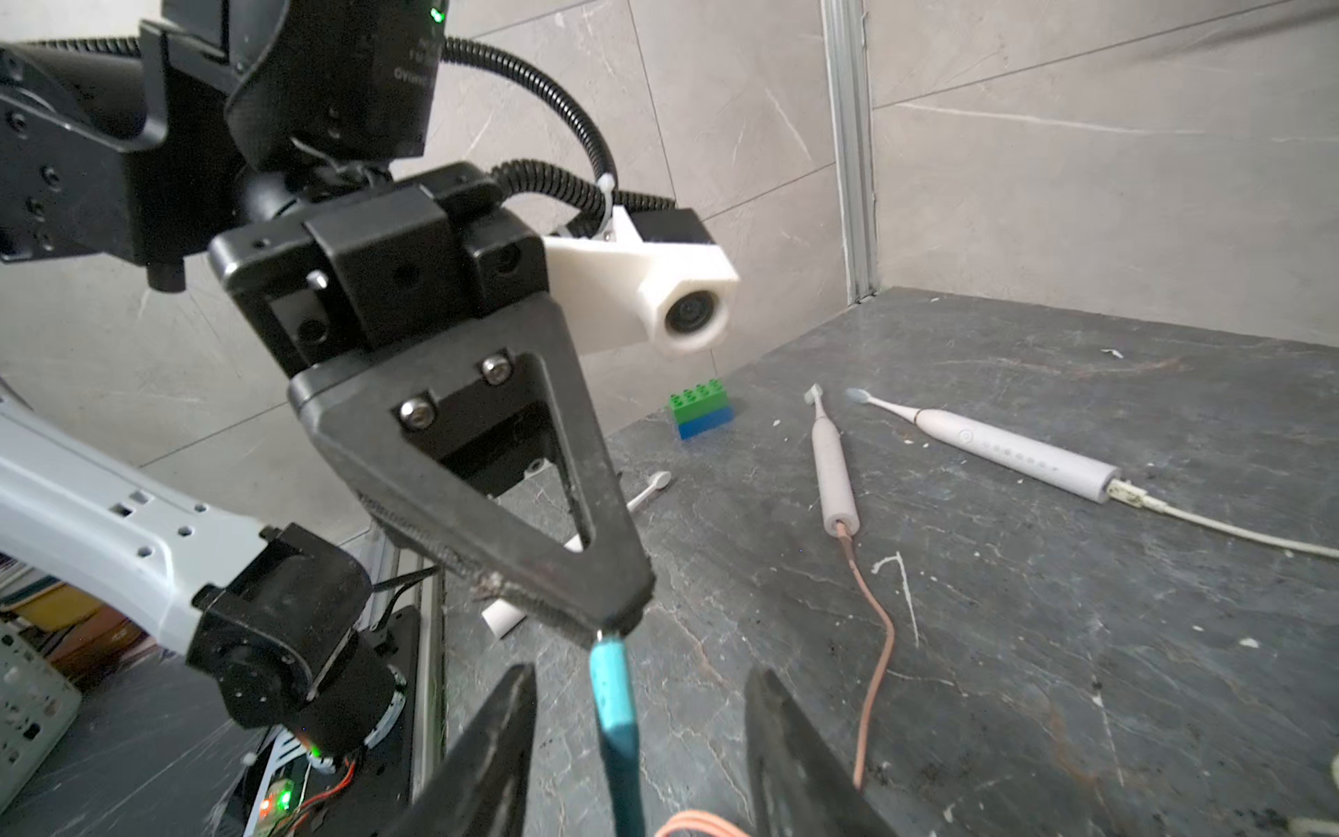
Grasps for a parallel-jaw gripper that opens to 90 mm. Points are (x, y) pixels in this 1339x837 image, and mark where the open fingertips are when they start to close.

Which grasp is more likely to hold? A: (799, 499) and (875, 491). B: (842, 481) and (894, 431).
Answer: A

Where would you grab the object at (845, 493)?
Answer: [[808, 497], [865, 491]]

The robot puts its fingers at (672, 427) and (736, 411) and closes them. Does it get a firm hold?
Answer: Yes

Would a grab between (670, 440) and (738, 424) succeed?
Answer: No

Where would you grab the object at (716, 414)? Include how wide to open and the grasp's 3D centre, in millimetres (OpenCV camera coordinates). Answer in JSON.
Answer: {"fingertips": [[667, 425], [736, 403]], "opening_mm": 84, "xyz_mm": [67, -5, 549]}

